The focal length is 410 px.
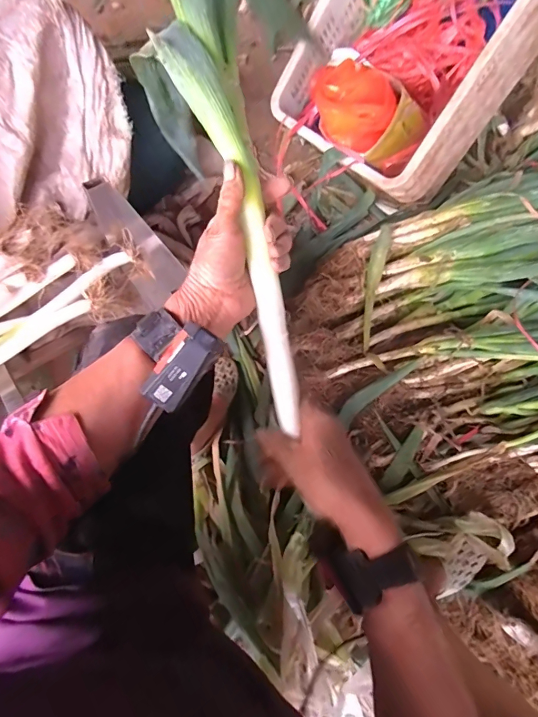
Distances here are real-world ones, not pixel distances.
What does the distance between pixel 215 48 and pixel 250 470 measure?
2.095 feet

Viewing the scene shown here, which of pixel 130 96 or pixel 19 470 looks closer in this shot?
pixel 19 470

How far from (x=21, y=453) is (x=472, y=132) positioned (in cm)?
106.5

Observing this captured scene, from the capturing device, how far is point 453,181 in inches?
42.36

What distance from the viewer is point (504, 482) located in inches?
29.62

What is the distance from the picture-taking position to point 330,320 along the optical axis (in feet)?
2.818

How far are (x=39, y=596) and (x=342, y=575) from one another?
0.252 m

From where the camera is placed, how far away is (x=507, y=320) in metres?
0.846

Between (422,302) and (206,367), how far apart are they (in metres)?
0.718

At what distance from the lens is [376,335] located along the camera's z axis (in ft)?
2.851

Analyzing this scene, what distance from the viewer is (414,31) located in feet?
2.677

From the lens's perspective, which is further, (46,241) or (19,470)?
(46,241)

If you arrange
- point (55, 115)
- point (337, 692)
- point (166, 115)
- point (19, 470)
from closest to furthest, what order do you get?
point (19, 470)
point (166, 115)
point (337, 692)
point (55, 115)

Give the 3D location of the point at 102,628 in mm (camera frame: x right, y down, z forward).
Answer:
(-139, 227, 341)

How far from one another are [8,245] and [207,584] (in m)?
0.653

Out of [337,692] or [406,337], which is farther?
[406,337]

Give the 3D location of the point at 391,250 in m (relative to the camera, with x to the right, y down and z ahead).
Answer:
(0.271, -0.237, 0.897)

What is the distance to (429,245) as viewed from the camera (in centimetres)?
88.2

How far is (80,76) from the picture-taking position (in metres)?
0.758

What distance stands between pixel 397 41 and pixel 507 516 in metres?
0.951

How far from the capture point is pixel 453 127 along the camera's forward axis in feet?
2.670

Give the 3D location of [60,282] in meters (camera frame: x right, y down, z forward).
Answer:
(-0.370, -0.135, 0.722)

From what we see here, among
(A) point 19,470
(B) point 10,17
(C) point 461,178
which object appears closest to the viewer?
(A) point 19,470
